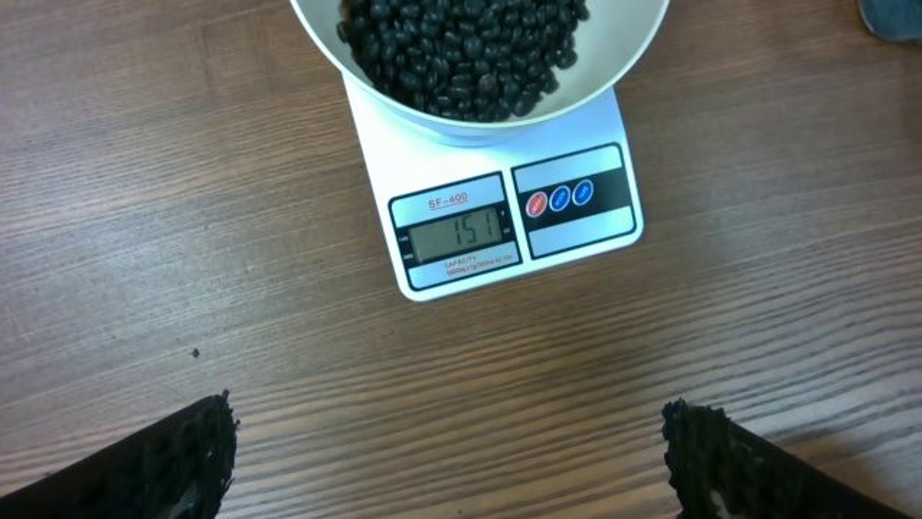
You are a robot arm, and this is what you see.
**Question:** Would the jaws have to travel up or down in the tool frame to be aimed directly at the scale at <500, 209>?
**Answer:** down

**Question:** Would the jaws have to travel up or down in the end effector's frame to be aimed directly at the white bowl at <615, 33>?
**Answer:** up

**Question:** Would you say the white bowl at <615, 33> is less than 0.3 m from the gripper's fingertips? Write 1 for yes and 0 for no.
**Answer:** 1

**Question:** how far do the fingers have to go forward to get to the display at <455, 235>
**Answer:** approx. 0.179 m

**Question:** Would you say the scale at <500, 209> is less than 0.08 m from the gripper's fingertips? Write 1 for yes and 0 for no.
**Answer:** 0

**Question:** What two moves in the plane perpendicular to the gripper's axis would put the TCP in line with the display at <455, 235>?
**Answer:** left by 0.004 m, down by 0.034 m

